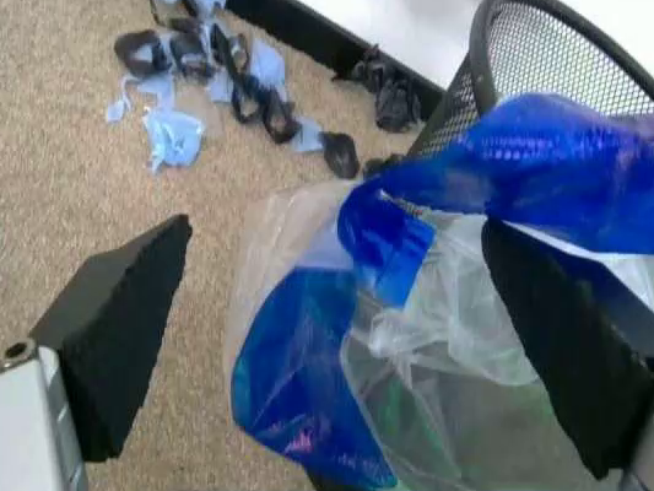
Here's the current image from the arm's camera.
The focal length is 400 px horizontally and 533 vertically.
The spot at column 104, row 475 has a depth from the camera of 28.2 cm.
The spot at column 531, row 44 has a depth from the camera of 25.3 cm.
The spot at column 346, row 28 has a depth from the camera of 52.4 cm.
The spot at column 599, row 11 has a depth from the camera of 42.5 cm.
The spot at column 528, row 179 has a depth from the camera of 8.8 cm.
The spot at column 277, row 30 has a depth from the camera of 51.9 cm.
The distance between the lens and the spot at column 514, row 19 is 23.4 cm.
